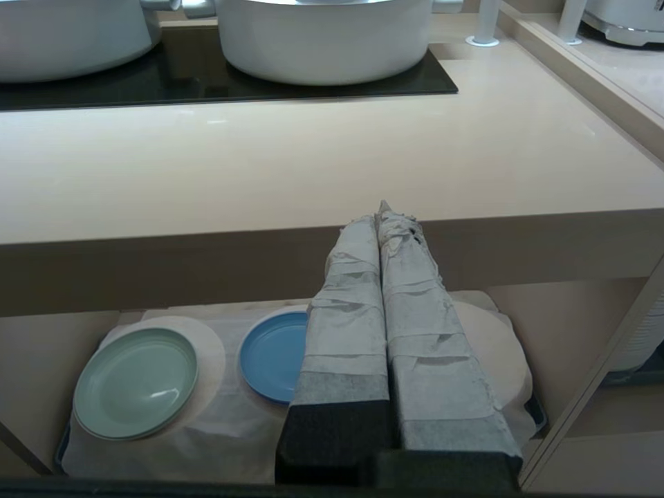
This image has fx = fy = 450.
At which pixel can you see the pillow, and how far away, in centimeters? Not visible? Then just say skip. skip
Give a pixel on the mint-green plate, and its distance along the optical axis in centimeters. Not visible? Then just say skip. x=135, y=383, 73 cm
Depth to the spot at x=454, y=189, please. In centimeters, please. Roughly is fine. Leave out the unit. 43
